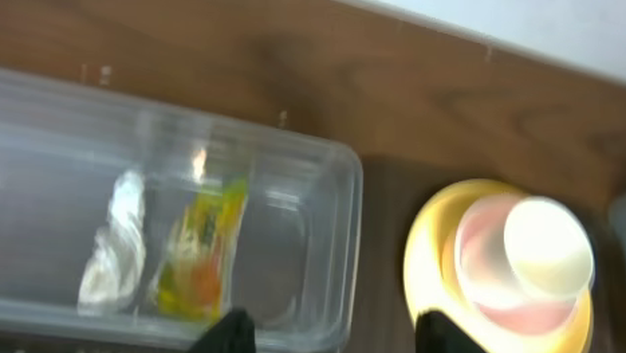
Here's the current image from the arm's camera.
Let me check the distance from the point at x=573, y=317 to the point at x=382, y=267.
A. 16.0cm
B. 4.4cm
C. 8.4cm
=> A.
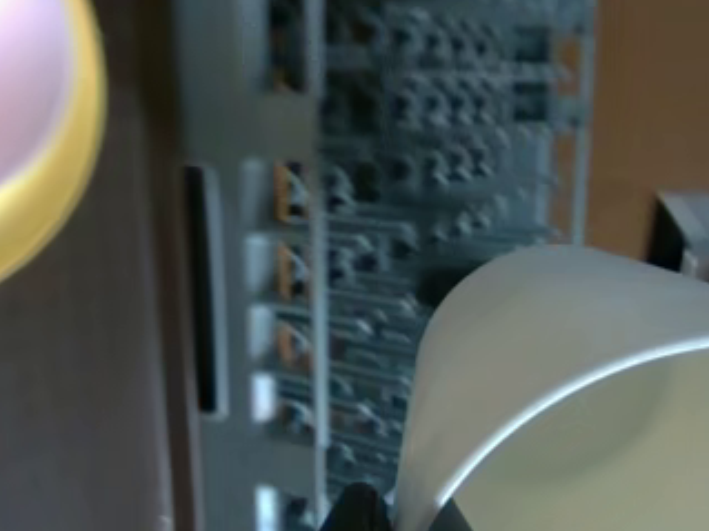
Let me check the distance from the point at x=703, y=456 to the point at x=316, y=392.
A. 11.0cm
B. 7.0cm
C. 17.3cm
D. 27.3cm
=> D.
